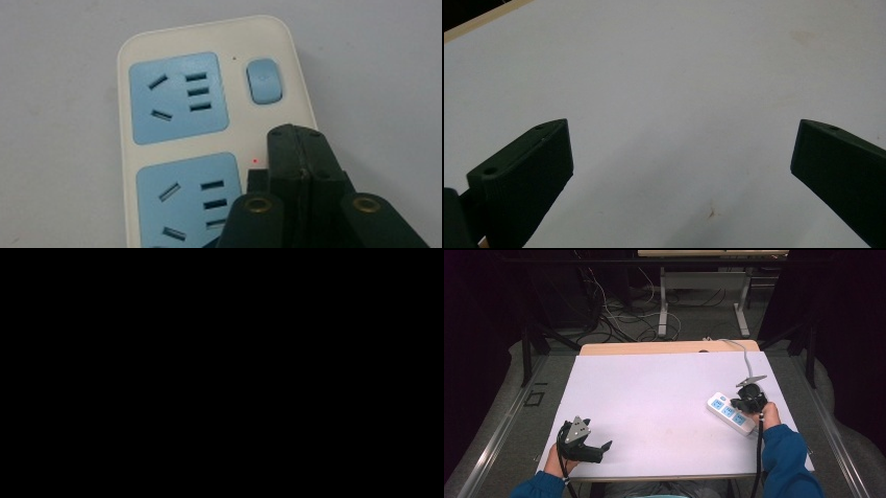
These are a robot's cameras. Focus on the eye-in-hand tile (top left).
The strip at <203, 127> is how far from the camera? The depth is 4.6 inches.
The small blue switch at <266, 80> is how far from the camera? The depth is 4.9 inches.
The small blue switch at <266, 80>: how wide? It's about 0.4 inches across.
